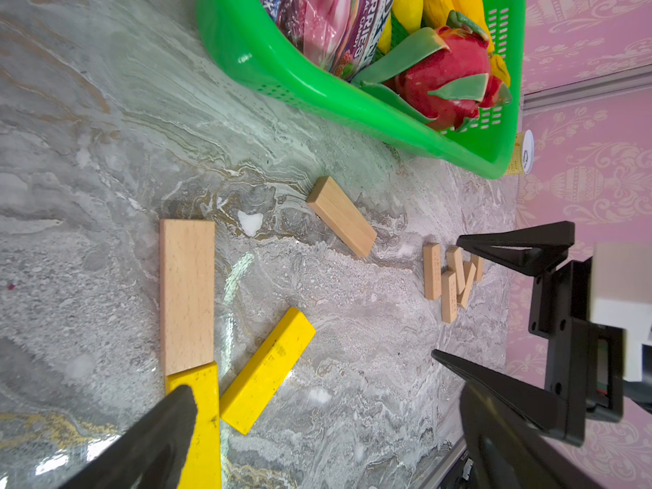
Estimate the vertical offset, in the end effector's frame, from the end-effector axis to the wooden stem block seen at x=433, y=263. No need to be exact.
down by 12 centimeters
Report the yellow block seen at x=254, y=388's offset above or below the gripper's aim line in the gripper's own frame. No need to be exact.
down by 10 centimeters
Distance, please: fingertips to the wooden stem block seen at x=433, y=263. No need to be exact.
roughly 33 centimeters
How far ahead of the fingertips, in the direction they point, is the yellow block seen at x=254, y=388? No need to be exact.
roughly 8 centimeters
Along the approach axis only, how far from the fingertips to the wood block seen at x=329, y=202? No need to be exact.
roughly 17 centimeters
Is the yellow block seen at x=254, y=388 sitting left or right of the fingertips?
left
